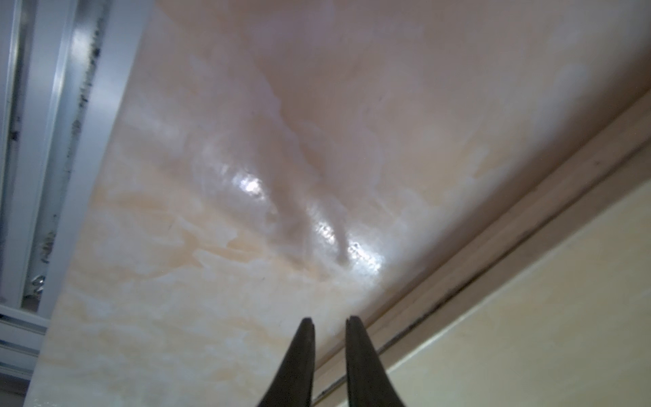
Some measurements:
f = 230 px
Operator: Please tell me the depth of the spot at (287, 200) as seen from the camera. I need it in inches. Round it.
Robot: 3 in
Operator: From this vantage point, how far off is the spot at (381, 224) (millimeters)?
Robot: 96 mm
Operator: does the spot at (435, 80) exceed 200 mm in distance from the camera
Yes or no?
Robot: no
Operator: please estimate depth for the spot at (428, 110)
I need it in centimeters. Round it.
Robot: 8 cm
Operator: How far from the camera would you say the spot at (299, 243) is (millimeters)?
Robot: 99 mm
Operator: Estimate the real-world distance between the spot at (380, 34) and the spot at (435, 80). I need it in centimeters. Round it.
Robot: 2 cm
